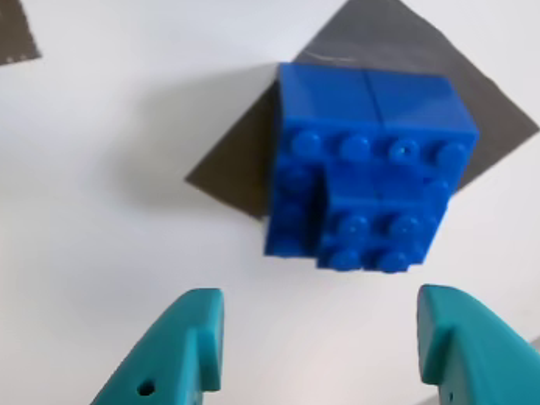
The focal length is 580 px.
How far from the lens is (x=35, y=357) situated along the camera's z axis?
150 mm

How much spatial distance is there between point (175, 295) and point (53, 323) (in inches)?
1.26

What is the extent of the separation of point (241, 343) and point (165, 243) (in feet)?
0.132

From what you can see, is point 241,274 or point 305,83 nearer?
point 305,83

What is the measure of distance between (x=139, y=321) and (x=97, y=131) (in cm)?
5.7

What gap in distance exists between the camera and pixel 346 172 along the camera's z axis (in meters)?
0.087

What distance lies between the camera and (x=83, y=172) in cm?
11.2

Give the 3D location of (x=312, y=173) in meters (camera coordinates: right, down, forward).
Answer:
(0.006, -0.004, 0.089)

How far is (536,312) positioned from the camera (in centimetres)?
14.7

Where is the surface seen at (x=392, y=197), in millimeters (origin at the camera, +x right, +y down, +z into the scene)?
(17, -1, 85)

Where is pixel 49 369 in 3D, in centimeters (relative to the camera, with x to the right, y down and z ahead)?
(-6.0, 4.5, 15.4)

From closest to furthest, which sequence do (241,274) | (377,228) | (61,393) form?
(377,228) → (241,274) → (61,393)

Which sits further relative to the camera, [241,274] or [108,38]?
[241,274]

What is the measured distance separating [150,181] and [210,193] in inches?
0.49

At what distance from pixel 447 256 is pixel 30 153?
0.297 ft

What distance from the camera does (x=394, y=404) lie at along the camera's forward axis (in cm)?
17.2

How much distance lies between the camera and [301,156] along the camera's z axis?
8.6 centimetres

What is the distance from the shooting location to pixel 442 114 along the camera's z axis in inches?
3.60

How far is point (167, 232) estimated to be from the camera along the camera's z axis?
4.88 inches

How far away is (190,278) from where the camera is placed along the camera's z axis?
134 millimetres

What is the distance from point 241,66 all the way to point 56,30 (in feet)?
0.102

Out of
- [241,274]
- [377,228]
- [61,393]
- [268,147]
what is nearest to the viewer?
[377,228]

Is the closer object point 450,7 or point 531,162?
point 450,7
